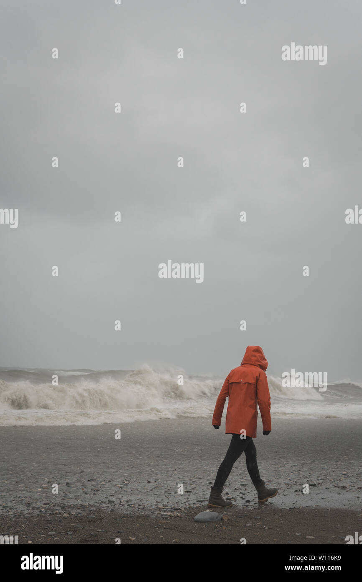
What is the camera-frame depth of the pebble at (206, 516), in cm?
531.2
